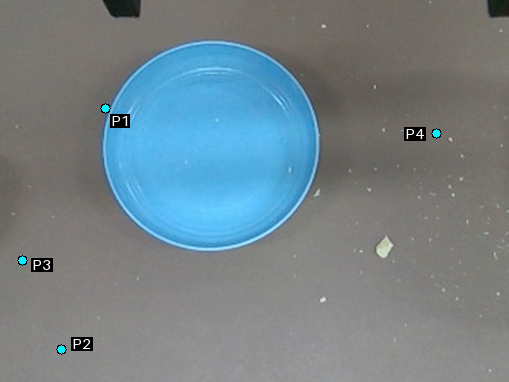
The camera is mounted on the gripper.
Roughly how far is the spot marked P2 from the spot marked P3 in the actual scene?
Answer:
9.1 cm
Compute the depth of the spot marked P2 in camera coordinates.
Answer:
53.3 cm
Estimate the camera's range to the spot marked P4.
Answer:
56.3 cm
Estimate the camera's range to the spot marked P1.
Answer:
57.7 cm
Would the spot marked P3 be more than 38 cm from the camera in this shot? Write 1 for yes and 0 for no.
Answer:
1
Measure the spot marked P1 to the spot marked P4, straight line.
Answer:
32.1 cm
